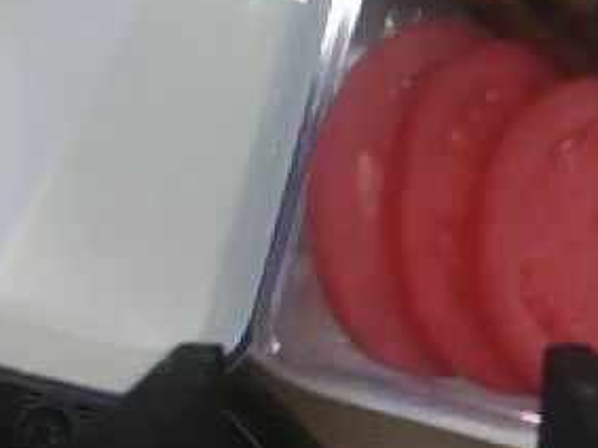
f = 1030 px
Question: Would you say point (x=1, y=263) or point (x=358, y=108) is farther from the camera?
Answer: point (x=1, y=263)

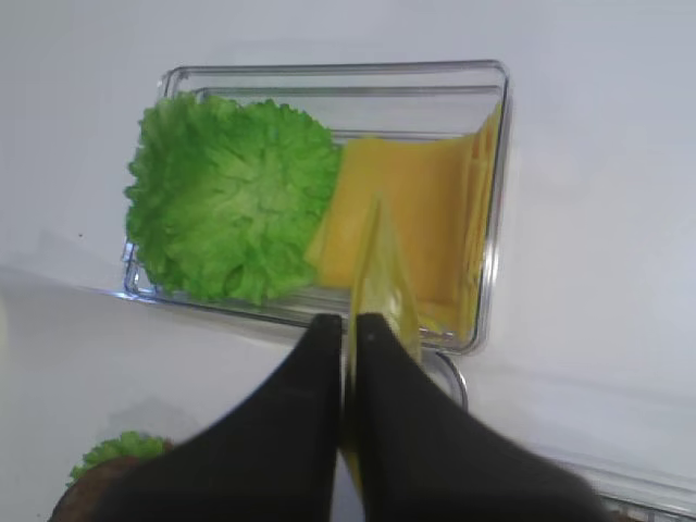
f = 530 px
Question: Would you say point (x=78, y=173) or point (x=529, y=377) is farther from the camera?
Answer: point (x=78, y=173)

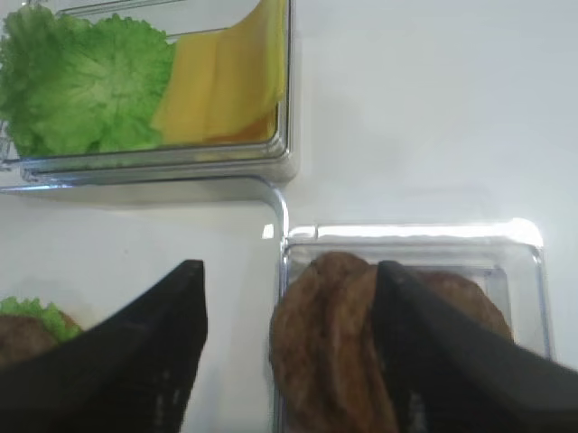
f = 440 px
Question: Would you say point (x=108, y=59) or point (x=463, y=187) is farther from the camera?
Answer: point (x=108, y=59)

